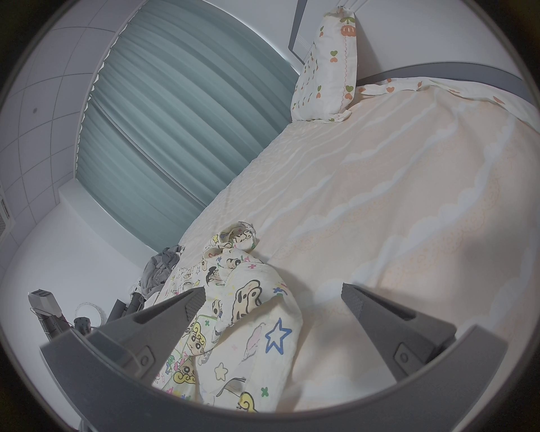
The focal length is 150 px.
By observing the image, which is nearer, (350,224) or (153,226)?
(350,224)

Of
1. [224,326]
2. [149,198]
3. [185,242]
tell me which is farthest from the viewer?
[149,198]

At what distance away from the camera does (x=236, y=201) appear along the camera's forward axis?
53.7 cm

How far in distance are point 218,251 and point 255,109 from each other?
53.47 inches

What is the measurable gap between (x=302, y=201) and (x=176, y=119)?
164.3 cm

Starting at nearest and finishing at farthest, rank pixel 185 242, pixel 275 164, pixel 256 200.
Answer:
pixel 256 200
pixel 275 164
pixel 185 242

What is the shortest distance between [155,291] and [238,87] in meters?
1.658

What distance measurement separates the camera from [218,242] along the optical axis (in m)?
0.270

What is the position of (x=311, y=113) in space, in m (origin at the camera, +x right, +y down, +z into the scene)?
(0.159, -0.396, 0.475)

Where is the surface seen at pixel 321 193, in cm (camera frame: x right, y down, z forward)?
(7.0, -3.1, 18.8)

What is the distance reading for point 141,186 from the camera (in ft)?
4.972

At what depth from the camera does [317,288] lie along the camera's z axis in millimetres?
109

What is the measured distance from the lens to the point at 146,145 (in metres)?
1.238

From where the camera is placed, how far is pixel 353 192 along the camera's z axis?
14.8 centimetres

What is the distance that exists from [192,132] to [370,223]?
163.7 centimetres

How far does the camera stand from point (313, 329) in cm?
8.7

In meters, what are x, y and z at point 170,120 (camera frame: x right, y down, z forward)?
(-1.009, -0.973, 1.126)

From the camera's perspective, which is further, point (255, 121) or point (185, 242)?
point (255, 121)

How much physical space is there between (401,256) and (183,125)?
172.6 centimetres

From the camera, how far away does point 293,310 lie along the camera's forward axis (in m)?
0.102

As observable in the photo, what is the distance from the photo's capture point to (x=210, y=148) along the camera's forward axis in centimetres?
132.9

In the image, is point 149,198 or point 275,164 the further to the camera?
point 149,198

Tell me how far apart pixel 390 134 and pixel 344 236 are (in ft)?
0.581
